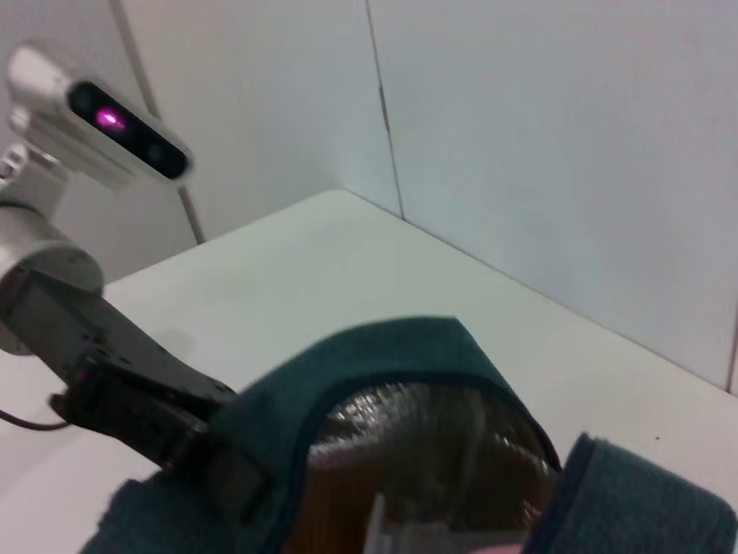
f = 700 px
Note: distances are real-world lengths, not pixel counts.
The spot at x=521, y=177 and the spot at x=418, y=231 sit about 7.8 in from each other.
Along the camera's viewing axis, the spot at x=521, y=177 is 22.0 in out.
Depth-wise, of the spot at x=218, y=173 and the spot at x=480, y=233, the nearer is the spot at x=480, y=233.
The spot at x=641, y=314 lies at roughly 20.7 in from the camera.
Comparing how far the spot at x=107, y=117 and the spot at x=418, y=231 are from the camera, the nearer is the spot at x=107, y=117.
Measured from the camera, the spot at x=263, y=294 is 27.9 in away.
